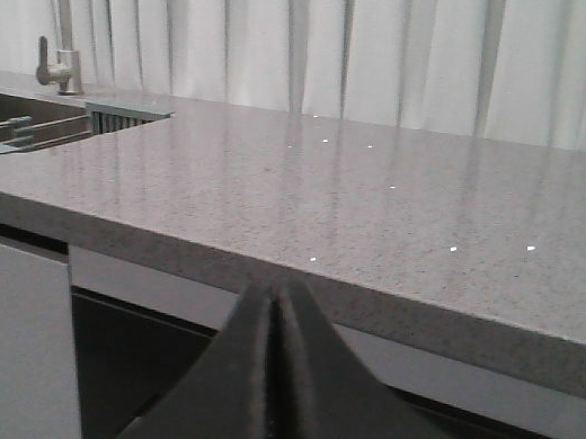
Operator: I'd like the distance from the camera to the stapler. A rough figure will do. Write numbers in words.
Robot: not found
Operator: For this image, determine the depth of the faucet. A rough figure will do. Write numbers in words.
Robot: one hundred twelve centimetres
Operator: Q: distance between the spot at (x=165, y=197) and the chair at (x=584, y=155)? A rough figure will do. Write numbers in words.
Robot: not visible
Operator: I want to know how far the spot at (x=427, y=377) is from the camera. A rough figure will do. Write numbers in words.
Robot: forty-six centimetres
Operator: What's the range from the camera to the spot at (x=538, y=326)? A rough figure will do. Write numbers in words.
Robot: forty-one centimetres
